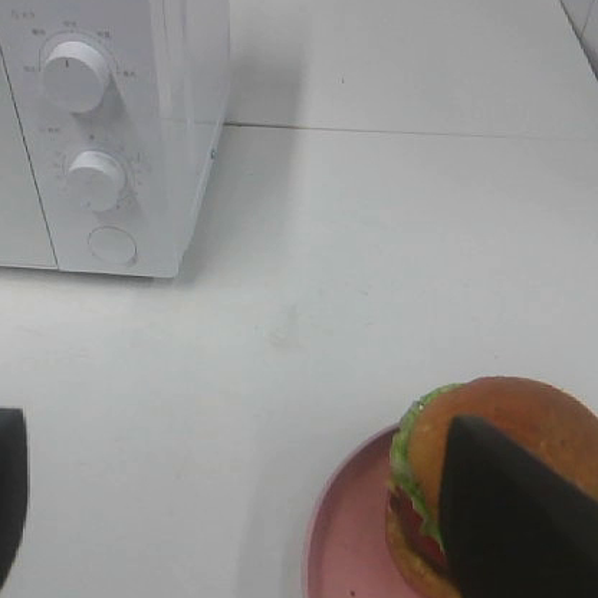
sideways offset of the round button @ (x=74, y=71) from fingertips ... Left by 9 cm
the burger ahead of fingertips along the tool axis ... 18 cm
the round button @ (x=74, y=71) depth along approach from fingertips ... 33 cm
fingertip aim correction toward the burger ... Right by 9 cm, then down by 16 cm
